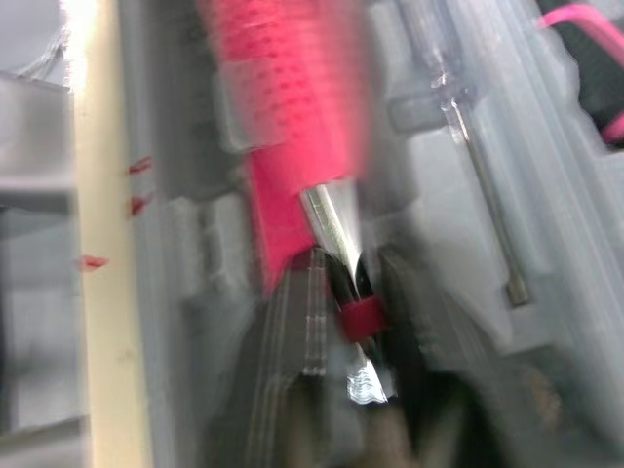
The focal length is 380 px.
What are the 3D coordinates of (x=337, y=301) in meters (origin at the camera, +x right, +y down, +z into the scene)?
(0.006, 0.016, 0.090)

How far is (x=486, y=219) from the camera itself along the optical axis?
0.109 m

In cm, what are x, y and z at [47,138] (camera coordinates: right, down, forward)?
(-18.9, -6.6, 27.2)

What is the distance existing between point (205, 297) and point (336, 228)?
0.154ft

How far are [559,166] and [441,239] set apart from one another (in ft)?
0.126

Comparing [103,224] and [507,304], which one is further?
[103,224]

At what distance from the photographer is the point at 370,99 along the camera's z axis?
0.412 ft

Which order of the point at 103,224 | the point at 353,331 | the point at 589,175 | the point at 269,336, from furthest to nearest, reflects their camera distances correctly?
the point at 103,224 → the point at 589,175 → the point at 353,331 → the point at 269,336

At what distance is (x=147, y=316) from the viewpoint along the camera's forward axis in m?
0.109

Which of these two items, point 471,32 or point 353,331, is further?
point 471,32

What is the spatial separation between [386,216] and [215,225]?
51 millimetres

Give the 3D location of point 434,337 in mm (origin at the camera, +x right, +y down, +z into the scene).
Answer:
(20, 18, 63)

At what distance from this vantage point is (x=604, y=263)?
10.0cm

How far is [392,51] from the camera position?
127 mm

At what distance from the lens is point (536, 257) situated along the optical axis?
104 mm

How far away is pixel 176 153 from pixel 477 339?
0.342 feet

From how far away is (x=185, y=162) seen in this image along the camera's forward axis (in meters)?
0.126

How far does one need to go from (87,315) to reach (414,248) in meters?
0.112

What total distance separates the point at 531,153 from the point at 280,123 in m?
0.073

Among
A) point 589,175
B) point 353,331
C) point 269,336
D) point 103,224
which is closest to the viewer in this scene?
point 269,336

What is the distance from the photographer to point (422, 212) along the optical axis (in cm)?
11.1

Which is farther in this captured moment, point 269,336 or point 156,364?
point 156,364

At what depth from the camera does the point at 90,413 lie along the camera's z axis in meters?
0.123
